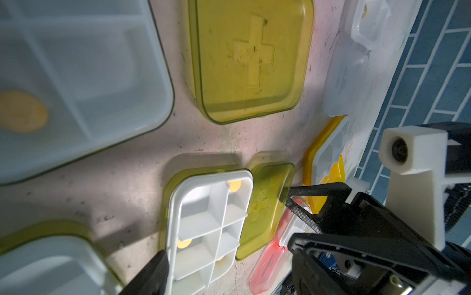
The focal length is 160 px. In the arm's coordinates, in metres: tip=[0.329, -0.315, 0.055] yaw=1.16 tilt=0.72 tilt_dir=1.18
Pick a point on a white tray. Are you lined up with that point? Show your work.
White tray: at (208, 224)
Where the gripper would land, going straight down: (208, 227)
Gap right in the image ≈ 0.002 m
Gap up in the image ≈ 0.000 m
Image right, in the arm's axes = (cos(yaw), sin(yaw)) = (cos(1.16), sin(1.16)) = (0.399, 0.917)
Image up, in the arm's axes = (-sin(yaw), cos(yaw)) = (-0.917, 0.399)
Move = gap right * image right + gap up * image up = 0.002 * (0.399, 0.917) + 0.000 * (-0.917, 0.399) = (0.001, 0.002) m
New position = tip + move = (0.329, -0.315) + (0.001, 0.002) = (0.330, -0.313) m
Distance to move = sqrt(0.001^2 + 0.002^2) = 0.002 m
Lined up (within 0.02 m)? 0.002 < 0.02, so yes
